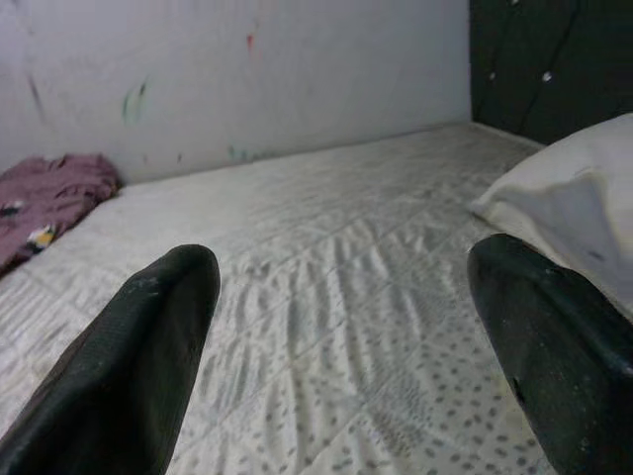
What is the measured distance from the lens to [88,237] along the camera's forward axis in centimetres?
95.9

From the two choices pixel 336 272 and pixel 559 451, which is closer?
pixel 559 451

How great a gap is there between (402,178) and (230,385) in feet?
2.15

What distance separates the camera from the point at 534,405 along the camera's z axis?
0.08 meters

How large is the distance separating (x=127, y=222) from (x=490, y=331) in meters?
1.06

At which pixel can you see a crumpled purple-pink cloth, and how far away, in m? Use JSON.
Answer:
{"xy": [50, 197], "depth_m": 1.185}

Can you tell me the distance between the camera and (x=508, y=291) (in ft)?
0.27

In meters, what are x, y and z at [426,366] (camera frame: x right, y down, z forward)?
(0.107, 0.129, 0.401)

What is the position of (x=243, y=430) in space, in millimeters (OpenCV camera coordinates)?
(-71, 179, 370)

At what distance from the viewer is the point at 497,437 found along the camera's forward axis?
32.0cm

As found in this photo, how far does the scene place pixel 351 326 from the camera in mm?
480

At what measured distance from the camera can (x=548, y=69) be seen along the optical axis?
35.55 inches

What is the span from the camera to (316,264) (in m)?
0.64

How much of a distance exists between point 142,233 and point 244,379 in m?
0.61

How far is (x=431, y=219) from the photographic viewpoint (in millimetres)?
717

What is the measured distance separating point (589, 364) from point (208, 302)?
7.7 cm

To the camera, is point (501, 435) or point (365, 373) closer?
point (501, 435)

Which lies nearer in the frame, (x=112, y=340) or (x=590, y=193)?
(x=112, y=340)
